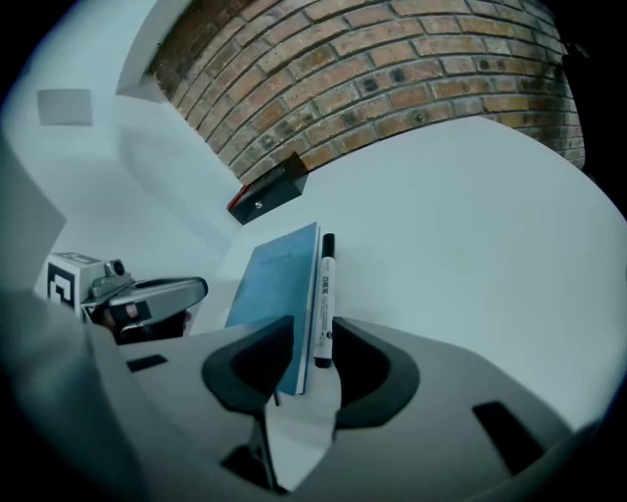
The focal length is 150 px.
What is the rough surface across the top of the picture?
A brick wall
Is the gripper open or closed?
The gripper is open, with a gap between its two black fingertips.
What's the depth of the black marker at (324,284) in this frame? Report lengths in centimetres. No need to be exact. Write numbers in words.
fifteen centimetres
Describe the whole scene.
A gripper with black fingertips reaches over a white surface where a blue book or notebook lies beside a white marker with a black cap. A dark box with a bit of red on it sits further back, near a brick wall. On the left is another device, with a black-and-white square tag on it.
